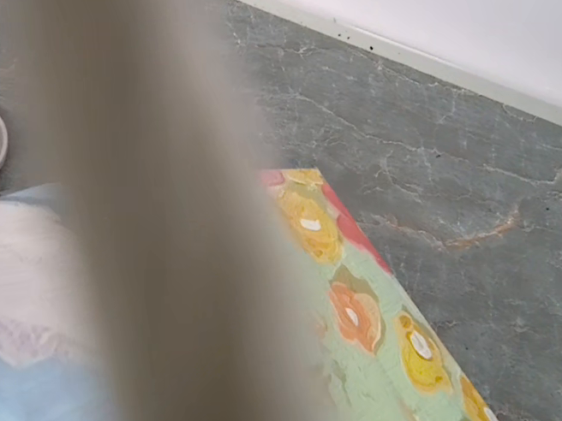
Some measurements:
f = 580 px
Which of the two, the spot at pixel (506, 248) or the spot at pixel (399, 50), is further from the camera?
spot at pixel (399, 50)
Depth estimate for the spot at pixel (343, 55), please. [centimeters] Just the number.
51.4
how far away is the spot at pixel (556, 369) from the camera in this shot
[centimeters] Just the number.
42.6
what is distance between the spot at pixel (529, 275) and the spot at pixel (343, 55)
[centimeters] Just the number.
21.6
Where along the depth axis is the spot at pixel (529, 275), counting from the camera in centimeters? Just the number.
45.8
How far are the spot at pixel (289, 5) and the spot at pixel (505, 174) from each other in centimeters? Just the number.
22.2
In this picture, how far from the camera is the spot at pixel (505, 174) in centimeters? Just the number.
49.9
